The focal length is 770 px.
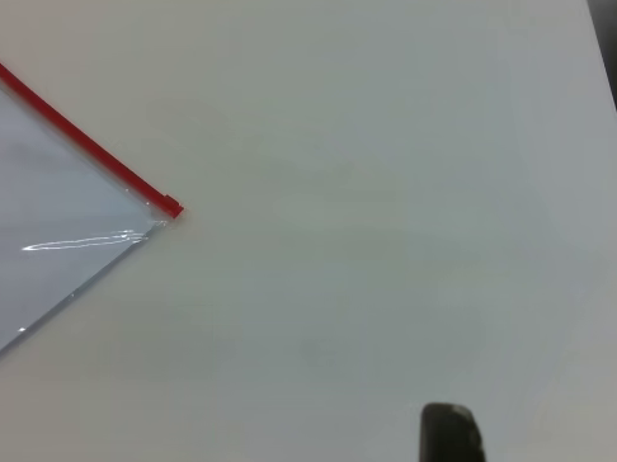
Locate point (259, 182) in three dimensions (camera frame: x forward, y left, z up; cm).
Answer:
(56.4, 3.6, 3.6)

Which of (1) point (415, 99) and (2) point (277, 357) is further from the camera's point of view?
(1) point (415, 99)

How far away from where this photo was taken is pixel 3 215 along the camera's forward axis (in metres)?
0.54

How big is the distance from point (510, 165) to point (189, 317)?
266 millimetres

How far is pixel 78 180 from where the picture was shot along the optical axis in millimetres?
554

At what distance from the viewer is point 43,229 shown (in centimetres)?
53.2

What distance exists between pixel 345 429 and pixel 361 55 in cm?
31.4

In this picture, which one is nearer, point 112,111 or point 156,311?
point 156,311

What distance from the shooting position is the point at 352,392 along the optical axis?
48.2 centimetres

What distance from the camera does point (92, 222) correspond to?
0.54 metres

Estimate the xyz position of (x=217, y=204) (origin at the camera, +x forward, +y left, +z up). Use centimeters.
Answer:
(55.1, 6.5, 1.9)

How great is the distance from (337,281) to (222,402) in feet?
0.37

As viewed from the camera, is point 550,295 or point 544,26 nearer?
point 550,295

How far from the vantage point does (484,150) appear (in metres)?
0.59

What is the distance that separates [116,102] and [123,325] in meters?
0.19

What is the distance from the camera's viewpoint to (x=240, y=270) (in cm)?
52.4

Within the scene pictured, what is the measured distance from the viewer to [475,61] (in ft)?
2.10

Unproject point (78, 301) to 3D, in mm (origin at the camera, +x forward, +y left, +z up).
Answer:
(506, 150, -46)

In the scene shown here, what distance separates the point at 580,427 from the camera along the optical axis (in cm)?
47.7

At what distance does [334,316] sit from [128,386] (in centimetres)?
13.8

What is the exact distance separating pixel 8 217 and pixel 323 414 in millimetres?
254
